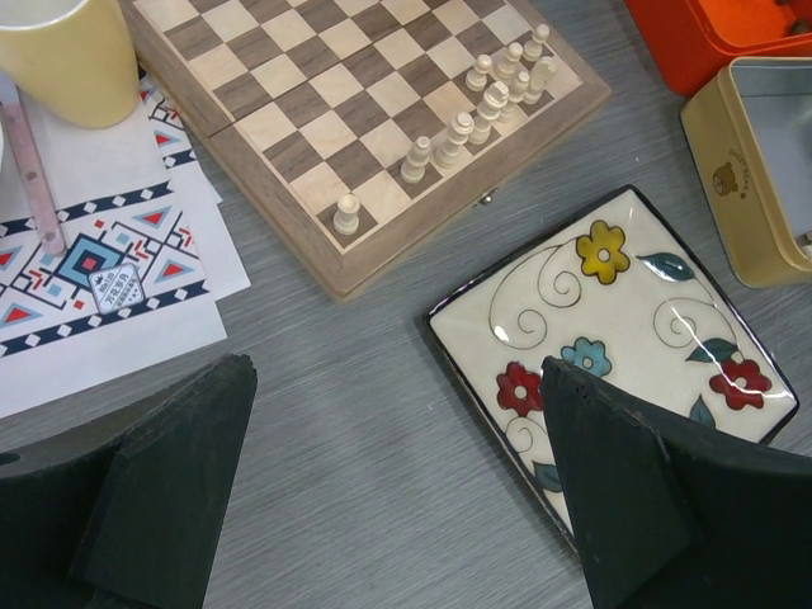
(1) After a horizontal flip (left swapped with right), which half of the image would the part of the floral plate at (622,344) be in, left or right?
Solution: left
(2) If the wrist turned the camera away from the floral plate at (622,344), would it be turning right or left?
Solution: left
